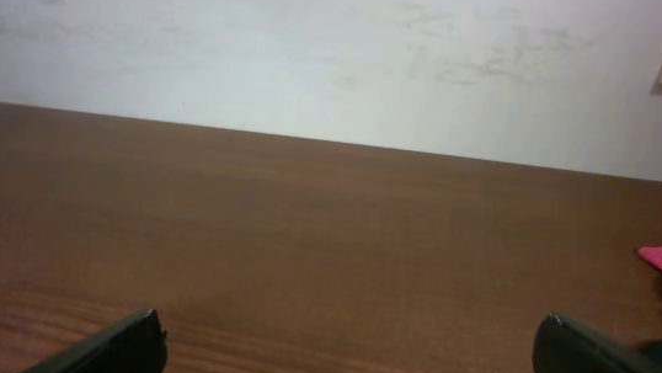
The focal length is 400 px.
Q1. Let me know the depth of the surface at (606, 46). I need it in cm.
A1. Roughly 50.2 cm from the viewpoint.

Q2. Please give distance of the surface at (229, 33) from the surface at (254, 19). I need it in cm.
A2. 4.5 cm or so.

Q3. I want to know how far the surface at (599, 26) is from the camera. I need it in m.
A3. It's roughly 0.493 m from the lens.

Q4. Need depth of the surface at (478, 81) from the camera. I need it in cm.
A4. The depth is 55.5 cm.

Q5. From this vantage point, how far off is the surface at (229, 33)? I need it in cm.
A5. It's roughly 58.8 cm from the lens.

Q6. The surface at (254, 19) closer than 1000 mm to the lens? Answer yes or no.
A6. Yes.

